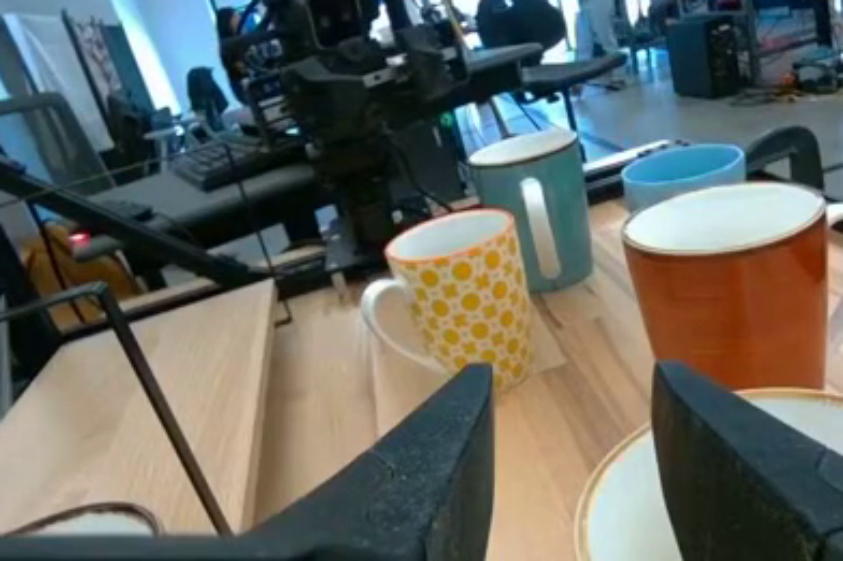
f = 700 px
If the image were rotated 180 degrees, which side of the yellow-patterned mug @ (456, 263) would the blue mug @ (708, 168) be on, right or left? left
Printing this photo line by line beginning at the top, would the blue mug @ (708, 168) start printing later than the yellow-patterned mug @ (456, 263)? no
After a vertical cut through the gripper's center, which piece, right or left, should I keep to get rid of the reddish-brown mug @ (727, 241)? left
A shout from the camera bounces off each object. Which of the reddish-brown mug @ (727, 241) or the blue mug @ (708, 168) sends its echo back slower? the blue mug
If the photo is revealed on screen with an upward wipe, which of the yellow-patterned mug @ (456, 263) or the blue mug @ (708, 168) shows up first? the yellow-patterned mug
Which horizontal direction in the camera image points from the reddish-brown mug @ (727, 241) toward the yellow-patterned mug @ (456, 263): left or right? left
